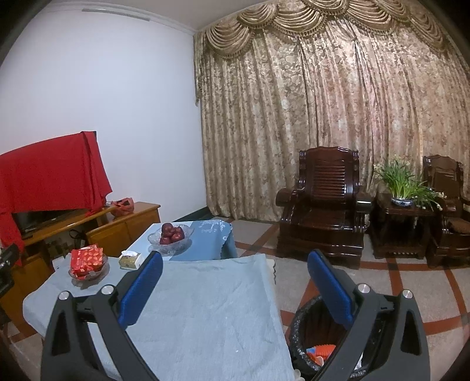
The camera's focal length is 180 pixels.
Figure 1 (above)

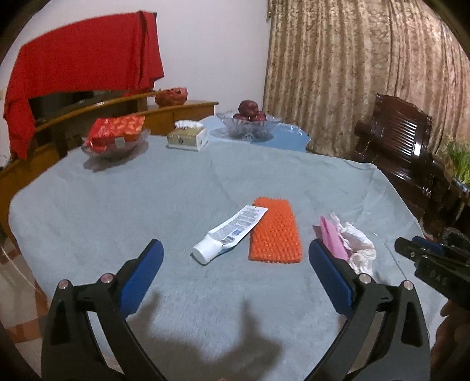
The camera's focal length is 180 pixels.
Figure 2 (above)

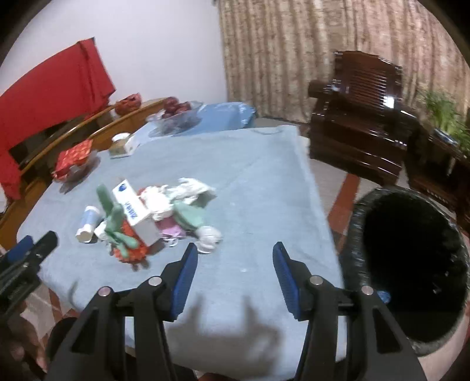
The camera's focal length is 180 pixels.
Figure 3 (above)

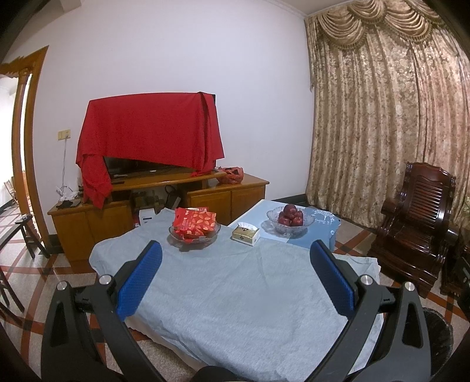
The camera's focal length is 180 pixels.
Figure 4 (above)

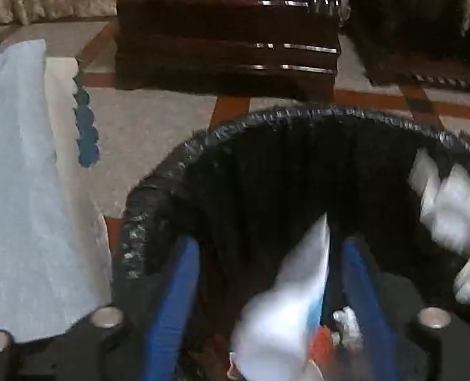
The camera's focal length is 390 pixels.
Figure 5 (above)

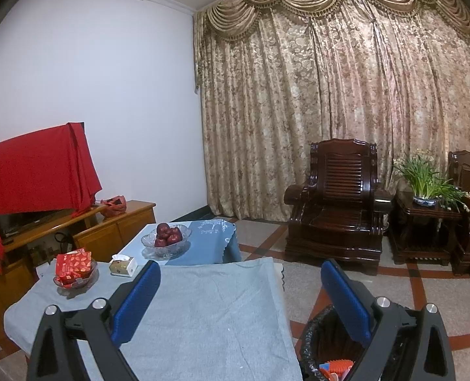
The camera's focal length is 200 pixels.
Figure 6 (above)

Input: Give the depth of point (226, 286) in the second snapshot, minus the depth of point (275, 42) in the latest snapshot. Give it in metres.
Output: -1.81 m
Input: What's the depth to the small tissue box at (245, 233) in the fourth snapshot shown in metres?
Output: 0.87 m
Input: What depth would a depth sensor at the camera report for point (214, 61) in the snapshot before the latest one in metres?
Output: 1.28 m
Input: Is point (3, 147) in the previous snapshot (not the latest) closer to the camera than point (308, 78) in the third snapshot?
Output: yep
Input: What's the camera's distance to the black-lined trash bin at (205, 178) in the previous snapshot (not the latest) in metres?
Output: 0.31 m
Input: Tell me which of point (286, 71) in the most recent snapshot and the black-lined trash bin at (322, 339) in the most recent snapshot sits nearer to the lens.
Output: the black-lined trash bin at (322, 339) in the most recent snapshot
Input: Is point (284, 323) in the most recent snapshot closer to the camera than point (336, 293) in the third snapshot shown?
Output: nope
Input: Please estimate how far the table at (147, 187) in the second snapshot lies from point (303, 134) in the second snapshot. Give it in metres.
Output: 0.97 m
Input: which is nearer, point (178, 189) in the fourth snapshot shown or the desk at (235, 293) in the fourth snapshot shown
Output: the desk at (235, 293) in the fourth snapshot shown
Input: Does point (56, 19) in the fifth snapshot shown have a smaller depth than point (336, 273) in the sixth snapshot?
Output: nope
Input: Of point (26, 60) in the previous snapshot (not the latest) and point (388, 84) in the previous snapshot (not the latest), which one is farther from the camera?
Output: point (388, 84) in the previous snapshot (not the latest)
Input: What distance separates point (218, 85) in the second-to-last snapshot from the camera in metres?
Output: 1.43 m
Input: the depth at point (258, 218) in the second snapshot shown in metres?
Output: 0.28 m
